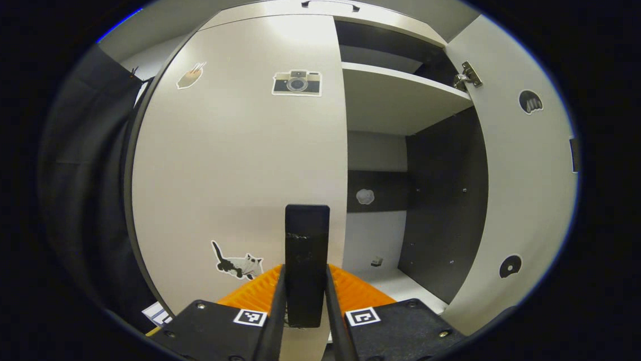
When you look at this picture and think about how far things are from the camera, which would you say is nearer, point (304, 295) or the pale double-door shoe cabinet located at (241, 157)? point (304, 295)
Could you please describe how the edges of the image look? Dark, with a rounded fisheye border.
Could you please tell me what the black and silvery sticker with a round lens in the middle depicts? It depicts a camera.
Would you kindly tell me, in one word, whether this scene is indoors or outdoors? Indoors.
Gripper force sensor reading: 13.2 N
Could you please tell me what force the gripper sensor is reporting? The gripper force sensor is reporting 13.2 N.
